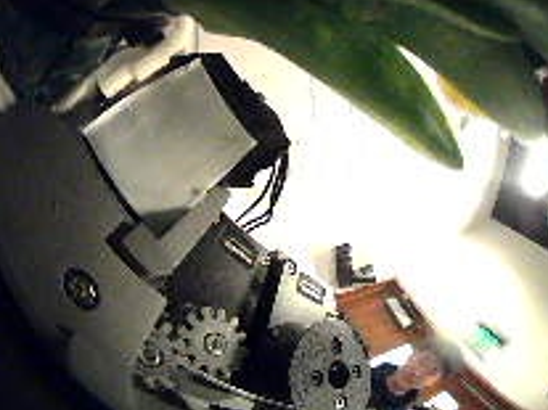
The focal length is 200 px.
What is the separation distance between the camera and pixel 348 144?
1.092m

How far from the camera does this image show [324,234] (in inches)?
51.09

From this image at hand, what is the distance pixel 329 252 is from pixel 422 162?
880mm

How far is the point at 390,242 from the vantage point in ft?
4.395

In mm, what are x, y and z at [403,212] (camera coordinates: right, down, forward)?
(877, 118, 1261)

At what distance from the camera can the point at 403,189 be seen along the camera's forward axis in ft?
3.925

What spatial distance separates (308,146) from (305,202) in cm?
33.3

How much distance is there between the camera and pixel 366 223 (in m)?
1.281

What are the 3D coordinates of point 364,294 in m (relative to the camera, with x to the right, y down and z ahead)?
(0.569, 0.680, 1.361)

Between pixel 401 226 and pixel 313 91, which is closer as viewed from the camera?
pixel 313 91

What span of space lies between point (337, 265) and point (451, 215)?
102.0cm

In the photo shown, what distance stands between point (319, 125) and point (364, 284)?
1166 mm

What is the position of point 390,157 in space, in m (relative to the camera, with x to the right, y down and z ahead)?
(0.730, -0.261, 1.114)

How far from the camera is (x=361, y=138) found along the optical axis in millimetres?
1077

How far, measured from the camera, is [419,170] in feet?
3.755

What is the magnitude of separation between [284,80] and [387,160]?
816 millimetres

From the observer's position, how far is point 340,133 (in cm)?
107.1

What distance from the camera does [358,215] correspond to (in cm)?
126.1

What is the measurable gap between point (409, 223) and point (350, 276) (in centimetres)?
55.6
